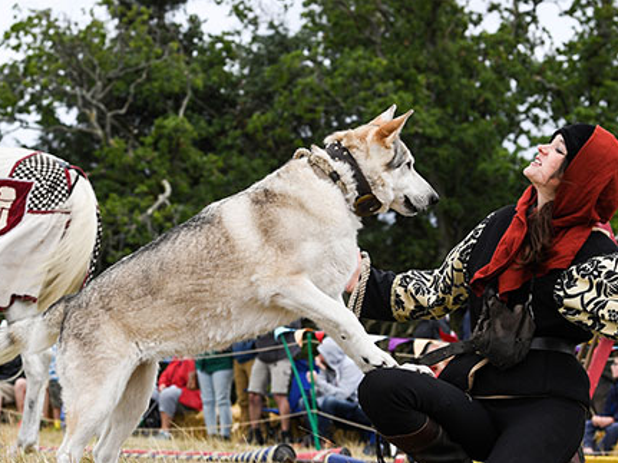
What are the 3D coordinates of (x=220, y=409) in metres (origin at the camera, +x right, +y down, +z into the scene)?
(-1.12, 2.25, 12.22)

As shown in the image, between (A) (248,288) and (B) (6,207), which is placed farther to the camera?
(B) (6,207)

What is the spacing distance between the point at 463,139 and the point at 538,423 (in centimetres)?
2157

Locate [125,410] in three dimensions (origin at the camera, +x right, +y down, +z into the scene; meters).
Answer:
(-0.94, 0.92, 4.93)

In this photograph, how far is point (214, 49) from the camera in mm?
32865

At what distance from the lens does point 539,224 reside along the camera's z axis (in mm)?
4442

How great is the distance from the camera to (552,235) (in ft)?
14.7

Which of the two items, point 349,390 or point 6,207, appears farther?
point 349,390

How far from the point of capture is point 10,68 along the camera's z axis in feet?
97.1

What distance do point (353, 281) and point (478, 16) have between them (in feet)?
82.2

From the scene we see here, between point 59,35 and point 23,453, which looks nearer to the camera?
point 23,453

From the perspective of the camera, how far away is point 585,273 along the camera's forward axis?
4.38 m

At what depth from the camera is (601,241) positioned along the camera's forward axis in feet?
14.9

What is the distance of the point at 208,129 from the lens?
31.0m

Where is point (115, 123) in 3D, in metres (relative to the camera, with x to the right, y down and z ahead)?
(-6.26, -3.48, 31.25)

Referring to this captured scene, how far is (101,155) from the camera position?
29.6 meters

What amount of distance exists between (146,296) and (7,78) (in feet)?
88.3

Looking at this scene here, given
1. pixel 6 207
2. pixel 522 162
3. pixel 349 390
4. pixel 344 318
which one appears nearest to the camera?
pixel 344 318

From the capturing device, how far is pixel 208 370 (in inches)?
484

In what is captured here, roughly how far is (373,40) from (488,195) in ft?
19.9

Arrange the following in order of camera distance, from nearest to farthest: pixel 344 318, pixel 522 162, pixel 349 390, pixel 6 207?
1. pixel 344 318
2. pixel 6 207
3. pixel 349 390
4. pixel 522 162

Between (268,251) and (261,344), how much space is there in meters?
7.24

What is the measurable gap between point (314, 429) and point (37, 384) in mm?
3883
